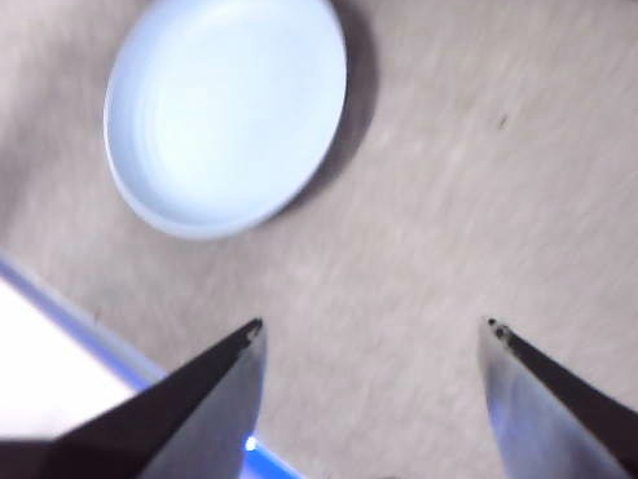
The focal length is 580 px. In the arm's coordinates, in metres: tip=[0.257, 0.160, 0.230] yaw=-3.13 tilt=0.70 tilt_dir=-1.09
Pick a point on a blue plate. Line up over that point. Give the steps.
Blue plate: at (225, 95)
Where the gripper would land: (513, 353)
Offset right in the picture: about -0.202 m
Offset up in the picture: about 0.185 m
Picture right, in the arm's axes = (cos(yaw), sin(yaw)) = (cos(-3.13), sin(-3.13)) = (-1.000, -0.012)
Picture up, in the arm's axes = (-sin(yaw), cos(yaw)) = (0.012, -1.000)
Move = offset right * picture right + offset up * picture up = -0.202 * (-1.000, -0.012) + 0.185 * (0.012, -1.000) = (0.204, -0.183) m
Target = tip + move = (0.257, 0.160) + (0.204, -0.183) = (0.461, -0.023) m
Distance to move = sqrt(0.204^2 + (-0.183)^2) = 0.274 m
Lined up before moving (within 0.02 m)? 0.274 >= 0.02, so no
